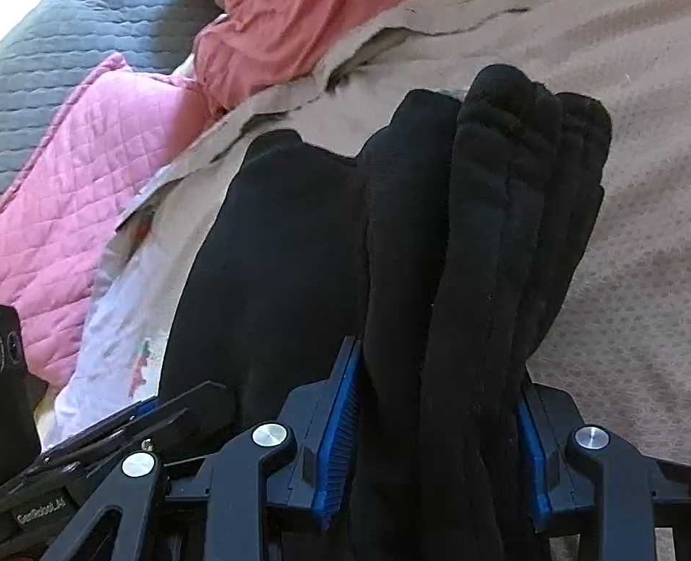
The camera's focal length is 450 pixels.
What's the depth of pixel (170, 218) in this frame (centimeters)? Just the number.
61.1

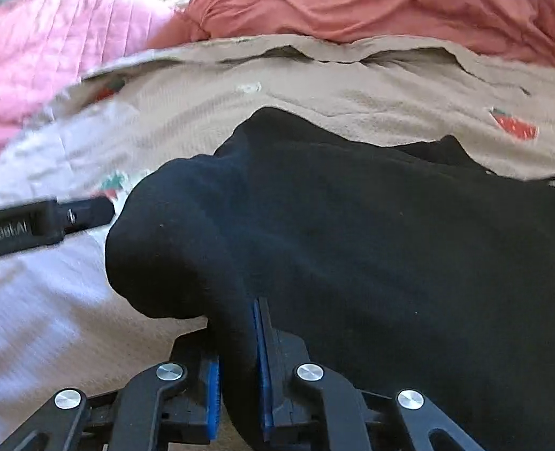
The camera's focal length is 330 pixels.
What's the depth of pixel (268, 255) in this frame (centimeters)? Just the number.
15.3

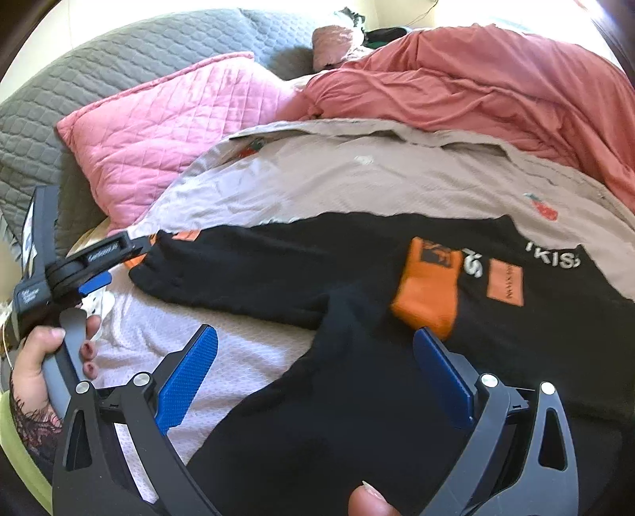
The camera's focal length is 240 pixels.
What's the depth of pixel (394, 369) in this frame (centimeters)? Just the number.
14.8

